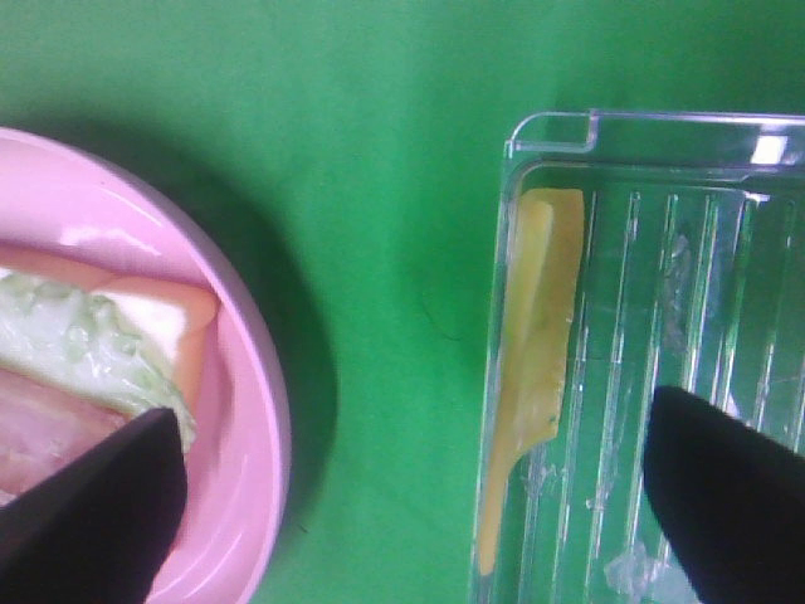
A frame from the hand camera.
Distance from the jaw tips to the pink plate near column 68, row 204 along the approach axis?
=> About 11.9 cm
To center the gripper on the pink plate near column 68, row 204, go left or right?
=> Left
